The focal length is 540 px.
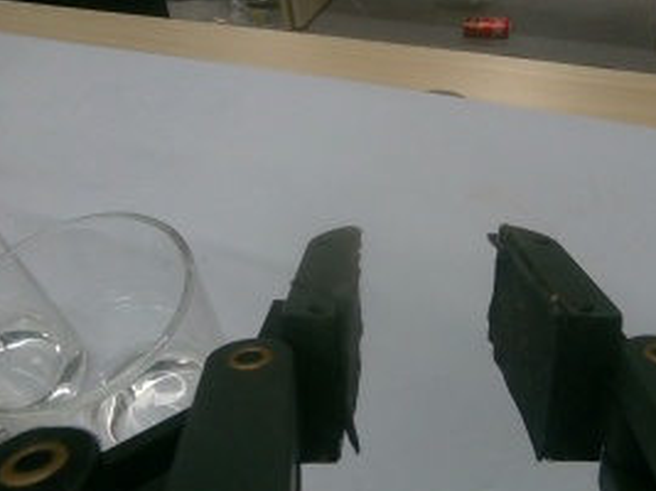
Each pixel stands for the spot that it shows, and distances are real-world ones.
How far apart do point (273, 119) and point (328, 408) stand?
30.3cm

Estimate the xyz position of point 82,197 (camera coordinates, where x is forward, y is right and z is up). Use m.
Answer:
(0.332, -0.145, 0.029)

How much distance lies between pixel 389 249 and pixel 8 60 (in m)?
0.38

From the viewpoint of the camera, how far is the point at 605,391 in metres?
0.07

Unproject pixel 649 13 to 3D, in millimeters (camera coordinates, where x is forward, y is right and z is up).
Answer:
(1684, 1090, 788)

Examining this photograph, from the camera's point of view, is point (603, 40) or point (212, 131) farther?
point (603, 40)

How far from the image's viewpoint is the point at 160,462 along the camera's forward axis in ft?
0.22

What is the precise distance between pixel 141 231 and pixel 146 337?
0.06 metres

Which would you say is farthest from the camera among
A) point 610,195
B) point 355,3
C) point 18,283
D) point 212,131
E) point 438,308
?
point 355,3

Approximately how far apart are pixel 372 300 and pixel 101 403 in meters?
0.13

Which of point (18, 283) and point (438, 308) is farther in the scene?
point (438, 308)

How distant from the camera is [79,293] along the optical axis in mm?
205

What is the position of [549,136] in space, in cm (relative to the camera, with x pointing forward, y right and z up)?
(31.4, 13.6, 6.7)

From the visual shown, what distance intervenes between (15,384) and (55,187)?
18.9 cm

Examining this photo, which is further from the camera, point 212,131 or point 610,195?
point 212,131

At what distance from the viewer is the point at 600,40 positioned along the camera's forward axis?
160.3 cm

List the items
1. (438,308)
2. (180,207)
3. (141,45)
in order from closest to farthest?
1. (438,308)
2. (180,207)
3. (141,45)

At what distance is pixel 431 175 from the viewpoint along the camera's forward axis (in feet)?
1.00

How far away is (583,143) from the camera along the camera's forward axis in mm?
306

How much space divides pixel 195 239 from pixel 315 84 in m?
0.15

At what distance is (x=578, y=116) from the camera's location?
32.3 centimetres

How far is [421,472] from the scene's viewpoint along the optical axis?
20.1 cm

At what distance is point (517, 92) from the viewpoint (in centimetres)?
38.4
